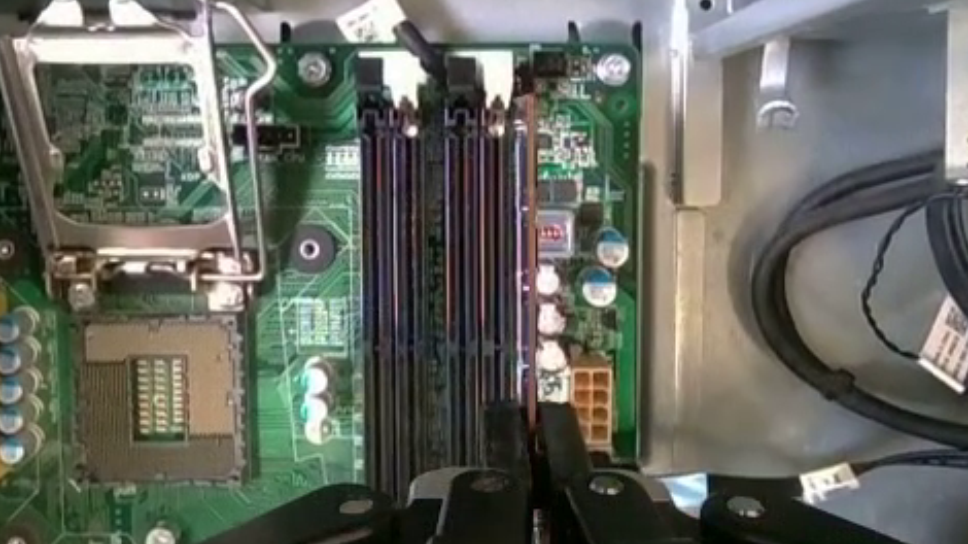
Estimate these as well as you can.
Is this statement false or true: the ram is not to the right of the CPU socket? false
Between the claim that the ram is further left than the CPU socket and the claim that the CPU socket is further left than the ram, which is mistaken, the second claim or the first claim? the first claim
Treated as a south-up map, would the ram lie to the north of the CPU socket? no
